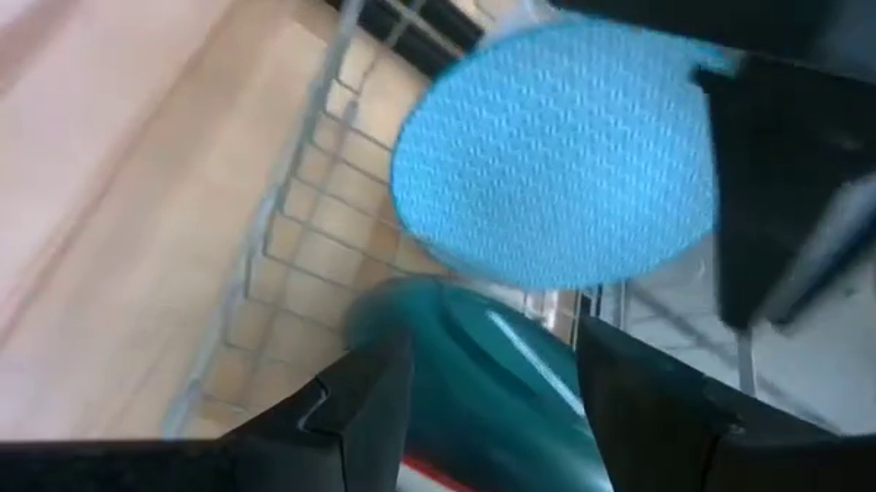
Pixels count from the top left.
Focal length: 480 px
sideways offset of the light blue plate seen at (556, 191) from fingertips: right 4.6 centimetres
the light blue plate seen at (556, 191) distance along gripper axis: 19.6 centimetres
